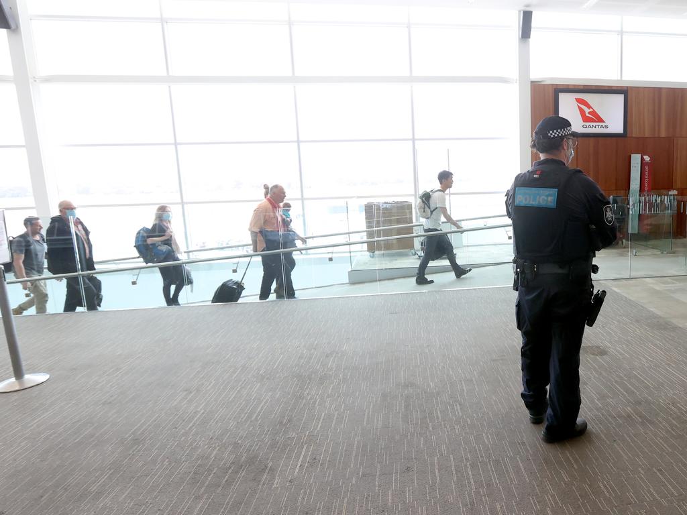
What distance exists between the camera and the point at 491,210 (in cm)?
1014

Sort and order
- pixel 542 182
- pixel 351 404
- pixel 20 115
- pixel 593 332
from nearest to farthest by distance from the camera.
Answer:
pixel 542 182 → pixel 351 404 → pixel 593 332 → pixel 20 115

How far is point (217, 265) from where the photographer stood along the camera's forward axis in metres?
5.49

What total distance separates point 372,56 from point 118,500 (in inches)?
368

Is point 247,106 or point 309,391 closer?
point 309,391

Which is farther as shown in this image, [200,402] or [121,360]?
[121,360]

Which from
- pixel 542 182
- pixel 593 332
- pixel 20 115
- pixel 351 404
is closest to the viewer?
pixel 542 182

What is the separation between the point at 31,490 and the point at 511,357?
282cm

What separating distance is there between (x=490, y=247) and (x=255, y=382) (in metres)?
3.72

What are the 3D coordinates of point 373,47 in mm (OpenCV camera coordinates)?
(640, -4496, 9320)

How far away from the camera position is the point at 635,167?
30.7 ft

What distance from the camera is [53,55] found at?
884cm

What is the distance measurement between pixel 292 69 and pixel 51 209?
19.4ft

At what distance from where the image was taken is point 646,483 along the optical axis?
68.4 inches

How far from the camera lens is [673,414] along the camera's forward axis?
87.7 inches

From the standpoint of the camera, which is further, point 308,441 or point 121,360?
point 121,360

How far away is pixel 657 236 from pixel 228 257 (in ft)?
17.6

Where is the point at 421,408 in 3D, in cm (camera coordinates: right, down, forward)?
(43, 84, 242)

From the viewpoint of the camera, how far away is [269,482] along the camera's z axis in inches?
74.1

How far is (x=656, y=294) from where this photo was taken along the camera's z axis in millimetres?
4562

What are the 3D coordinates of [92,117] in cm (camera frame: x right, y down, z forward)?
(-528, -294, 914)

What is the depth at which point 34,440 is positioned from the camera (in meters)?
2.35

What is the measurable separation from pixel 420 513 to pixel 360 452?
17.9 inches
